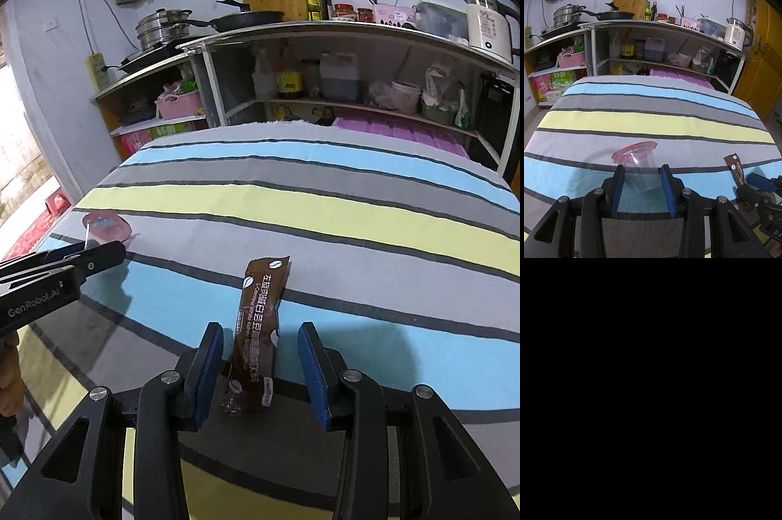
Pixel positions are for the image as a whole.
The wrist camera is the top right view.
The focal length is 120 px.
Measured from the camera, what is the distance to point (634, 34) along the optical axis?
0.779 m

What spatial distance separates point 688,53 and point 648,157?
1.186m

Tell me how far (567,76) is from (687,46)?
1.074 metres

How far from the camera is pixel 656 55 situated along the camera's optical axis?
87.0cm

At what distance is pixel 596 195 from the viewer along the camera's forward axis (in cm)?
6.6

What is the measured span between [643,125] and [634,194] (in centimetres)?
9.9

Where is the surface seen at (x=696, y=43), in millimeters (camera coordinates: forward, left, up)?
(869, -412, 784)

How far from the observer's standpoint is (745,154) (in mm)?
174

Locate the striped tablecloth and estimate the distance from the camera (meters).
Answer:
(644, 123), 0.181 meters

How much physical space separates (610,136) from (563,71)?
0.932 meters

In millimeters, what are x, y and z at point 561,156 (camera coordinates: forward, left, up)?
(119, 114, -33)

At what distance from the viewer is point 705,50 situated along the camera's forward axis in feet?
2.393

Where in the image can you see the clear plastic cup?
(642, 169)

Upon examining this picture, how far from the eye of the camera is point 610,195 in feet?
0.230

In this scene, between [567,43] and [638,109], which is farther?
[567,43]

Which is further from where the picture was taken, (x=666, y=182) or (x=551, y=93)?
(x=551, y=93)

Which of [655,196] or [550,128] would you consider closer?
[655,196]

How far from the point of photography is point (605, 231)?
2.96 inches

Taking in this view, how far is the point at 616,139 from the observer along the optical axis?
0.504ft
